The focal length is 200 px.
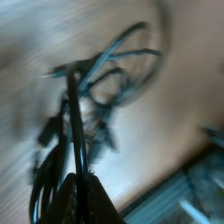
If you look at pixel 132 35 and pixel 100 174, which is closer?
pixel 132 35

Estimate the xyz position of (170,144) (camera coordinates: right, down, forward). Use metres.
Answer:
(0.093, 0.052, 0.340)

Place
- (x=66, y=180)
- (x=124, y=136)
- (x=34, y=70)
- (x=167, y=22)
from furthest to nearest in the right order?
(x=124, y=136) > (x=167, y=22) > (x=34, y=70) > (x=66, y=180)

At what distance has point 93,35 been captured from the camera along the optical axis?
0.217 meters

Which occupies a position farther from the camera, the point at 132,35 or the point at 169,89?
the point at 169,89

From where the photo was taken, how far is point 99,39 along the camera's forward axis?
0.223 m

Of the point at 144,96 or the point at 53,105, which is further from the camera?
the point at 144,96

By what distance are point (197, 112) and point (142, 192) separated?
0.526 ft

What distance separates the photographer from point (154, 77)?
0.277 meters

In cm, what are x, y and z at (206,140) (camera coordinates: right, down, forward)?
(16.4, 5.0, 37.9)

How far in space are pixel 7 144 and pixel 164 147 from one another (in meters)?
0.234

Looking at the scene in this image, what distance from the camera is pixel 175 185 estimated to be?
1.191 ft

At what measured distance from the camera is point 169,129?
1.068 ft

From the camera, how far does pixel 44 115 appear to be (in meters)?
0.223

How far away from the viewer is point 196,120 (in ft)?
1.138

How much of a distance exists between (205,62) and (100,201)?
0.297m

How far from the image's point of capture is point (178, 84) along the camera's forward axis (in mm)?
301

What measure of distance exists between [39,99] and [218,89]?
0.278m

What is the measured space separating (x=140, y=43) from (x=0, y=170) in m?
0.224

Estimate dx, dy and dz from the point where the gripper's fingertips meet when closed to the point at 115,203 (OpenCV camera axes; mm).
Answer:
(18, 116, 238)

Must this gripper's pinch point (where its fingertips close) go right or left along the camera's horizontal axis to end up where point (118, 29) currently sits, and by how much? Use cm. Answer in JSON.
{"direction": "right", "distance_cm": 2.0}

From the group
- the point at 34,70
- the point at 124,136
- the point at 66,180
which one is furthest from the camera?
the point at 124,136

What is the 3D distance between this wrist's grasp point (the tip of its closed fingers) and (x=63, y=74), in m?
0.149

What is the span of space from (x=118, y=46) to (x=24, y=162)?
0.176 metres

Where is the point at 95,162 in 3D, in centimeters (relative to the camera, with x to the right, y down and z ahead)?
(-2.4, 7.0, 28.1)

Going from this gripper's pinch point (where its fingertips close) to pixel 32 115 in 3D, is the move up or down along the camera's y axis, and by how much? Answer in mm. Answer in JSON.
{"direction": "up", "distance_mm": 30}

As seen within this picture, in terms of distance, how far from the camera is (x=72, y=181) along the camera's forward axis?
0.081 meters
